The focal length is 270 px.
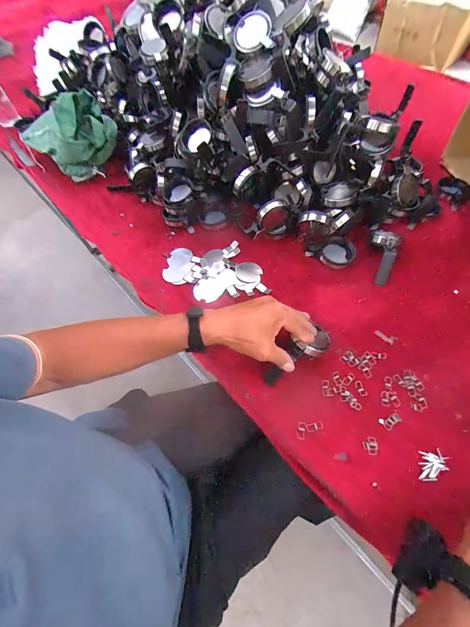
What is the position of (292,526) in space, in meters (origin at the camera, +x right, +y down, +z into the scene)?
(0.211, 0.772, 0.981)

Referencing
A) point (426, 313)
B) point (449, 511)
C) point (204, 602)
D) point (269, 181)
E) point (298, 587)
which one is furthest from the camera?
point (298, 587)

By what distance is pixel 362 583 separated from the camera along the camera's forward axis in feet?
2.65

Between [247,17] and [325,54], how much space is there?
5.88 inches

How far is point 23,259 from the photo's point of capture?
1.70m

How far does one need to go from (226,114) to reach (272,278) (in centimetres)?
31.8

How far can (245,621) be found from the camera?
80.7 cm

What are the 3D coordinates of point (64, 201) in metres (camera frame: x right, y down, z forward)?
(-0.490, -0.322, 0.775)

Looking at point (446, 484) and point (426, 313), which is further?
point (426, 313)

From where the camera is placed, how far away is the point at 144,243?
63.2cm

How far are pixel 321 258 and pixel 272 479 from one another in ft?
1.38

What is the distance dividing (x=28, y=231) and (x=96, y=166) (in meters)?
1.47

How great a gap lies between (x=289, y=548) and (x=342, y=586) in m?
0.18

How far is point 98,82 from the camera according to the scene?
29.96 inches

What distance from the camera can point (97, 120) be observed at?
648 mm

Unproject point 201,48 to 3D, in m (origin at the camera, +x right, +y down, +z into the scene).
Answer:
(-0.064, -0.495, 0.505)

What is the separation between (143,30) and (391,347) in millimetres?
874

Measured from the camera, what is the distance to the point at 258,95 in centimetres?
48.0

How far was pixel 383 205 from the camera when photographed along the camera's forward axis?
55.1 cm

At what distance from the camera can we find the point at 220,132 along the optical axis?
1.771 ft

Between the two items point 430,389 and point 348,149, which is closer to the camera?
point 430,389

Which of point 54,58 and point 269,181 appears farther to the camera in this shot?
point 54,58

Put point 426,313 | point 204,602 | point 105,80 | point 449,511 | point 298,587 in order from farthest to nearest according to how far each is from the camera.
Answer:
point 298,587
point 105,80
point 426,313
point 204,602
point 449,511
